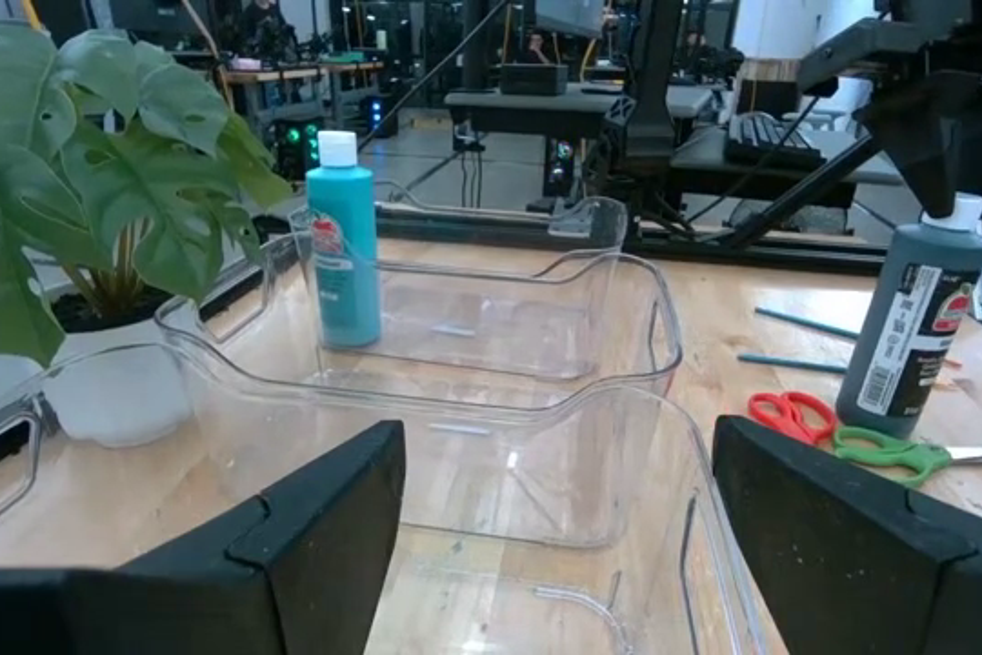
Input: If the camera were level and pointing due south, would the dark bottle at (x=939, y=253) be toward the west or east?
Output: west
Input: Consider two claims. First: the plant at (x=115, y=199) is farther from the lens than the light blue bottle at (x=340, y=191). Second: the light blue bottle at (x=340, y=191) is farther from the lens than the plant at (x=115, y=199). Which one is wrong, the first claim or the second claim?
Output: the first claim
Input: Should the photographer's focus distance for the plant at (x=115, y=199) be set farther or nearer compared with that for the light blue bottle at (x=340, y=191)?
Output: nearer
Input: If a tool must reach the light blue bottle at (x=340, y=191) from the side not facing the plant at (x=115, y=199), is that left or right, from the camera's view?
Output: right
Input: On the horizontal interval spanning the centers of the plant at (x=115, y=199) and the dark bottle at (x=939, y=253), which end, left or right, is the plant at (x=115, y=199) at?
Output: left
